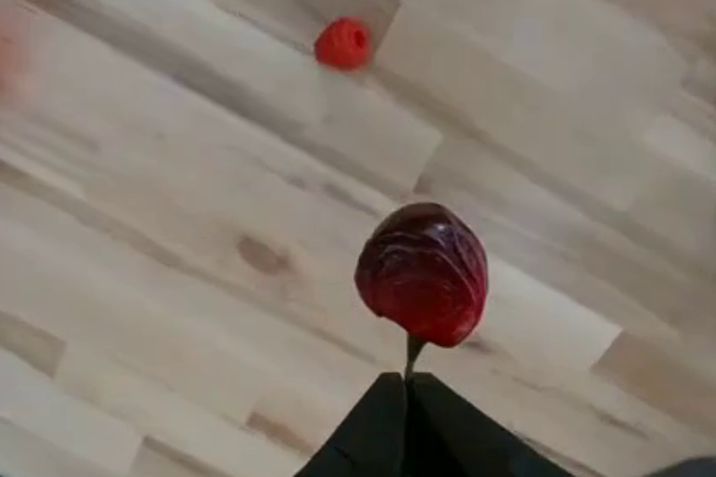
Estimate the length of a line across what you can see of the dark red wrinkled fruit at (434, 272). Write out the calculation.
Physical size ≈ 2.4 cm
Edges: (373, 311), (479, 244)
Size in pixels = √((479 − 373)² + (311 − 244)²) = 125 px
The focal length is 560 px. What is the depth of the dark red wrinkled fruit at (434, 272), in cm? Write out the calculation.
Depth = focal length × physical size ÷ size in pixels = 560 × 2.4 ÷ 125 = 10.8 cm
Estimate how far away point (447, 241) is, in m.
0.104
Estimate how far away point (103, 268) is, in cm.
33.7
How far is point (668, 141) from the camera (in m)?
0.281
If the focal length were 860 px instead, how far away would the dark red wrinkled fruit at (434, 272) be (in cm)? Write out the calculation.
Depth = focal length × physical size ÷ size in pixels = 860 × 2.4 ÷ 125 = 16.5 cm
